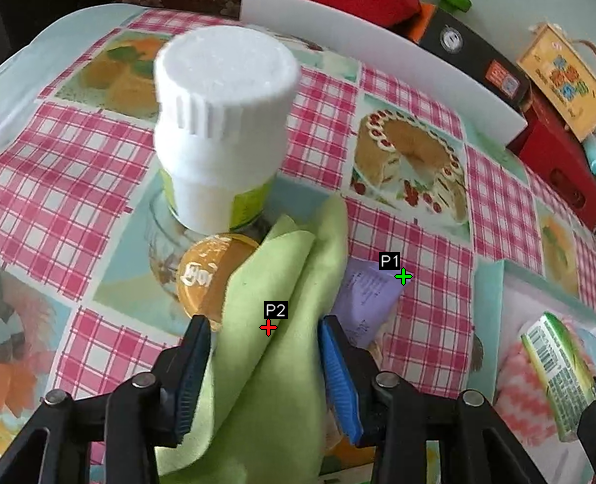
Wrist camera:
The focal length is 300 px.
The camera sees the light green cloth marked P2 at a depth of 0.113 metres.
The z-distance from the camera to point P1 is 0.145 metres.
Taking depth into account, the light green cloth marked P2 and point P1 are 0.074 metres apart.
